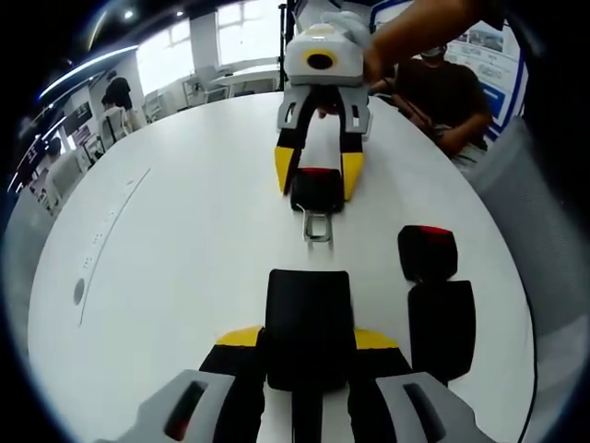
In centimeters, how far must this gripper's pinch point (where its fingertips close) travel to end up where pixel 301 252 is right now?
6.6

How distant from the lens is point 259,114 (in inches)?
14.60

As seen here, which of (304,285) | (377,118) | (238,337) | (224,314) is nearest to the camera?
(238,337)

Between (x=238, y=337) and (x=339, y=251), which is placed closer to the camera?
(x=238, y=337)

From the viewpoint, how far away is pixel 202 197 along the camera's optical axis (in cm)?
20.7

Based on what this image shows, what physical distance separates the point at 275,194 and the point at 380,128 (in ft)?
0.916

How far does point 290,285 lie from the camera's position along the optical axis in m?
0.110

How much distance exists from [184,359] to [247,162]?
0.239m

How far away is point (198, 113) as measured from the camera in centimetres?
45.3

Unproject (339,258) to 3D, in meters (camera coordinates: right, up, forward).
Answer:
(0.029, -0.018, 0.159)

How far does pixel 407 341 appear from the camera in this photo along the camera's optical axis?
0.379 ft

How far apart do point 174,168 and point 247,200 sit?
17.6 cm

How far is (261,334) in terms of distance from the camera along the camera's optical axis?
9.4cm

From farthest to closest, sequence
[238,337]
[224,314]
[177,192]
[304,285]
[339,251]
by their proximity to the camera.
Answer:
[177,192] > [339,251] > [224,314] > [304,285] > [238,337]

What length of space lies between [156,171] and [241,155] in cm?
17.1

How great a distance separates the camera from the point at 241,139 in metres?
0.292

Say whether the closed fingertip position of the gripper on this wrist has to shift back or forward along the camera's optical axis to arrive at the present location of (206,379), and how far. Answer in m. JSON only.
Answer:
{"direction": "back", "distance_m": 0.065}

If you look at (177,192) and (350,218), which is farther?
(177,192)

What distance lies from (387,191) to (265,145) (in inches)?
7.58

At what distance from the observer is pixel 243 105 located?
1.439 feet

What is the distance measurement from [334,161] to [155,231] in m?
0.242

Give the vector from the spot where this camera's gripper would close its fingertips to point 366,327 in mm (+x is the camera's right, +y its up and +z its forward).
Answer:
(41, -6, 10)

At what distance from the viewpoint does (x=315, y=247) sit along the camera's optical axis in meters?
0.166

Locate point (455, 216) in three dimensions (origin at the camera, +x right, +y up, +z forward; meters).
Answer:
(0.191, 0.026, 0.191)

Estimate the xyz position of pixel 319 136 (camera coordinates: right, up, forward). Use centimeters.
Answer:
(2.5, 16.7, 29.2)

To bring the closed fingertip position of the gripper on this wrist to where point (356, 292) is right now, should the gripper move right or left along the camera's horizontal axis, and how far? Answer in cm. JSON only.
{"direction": "right", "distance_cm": 3.6}

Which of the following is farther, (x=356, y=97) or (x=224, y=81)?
(x=224, y=81)
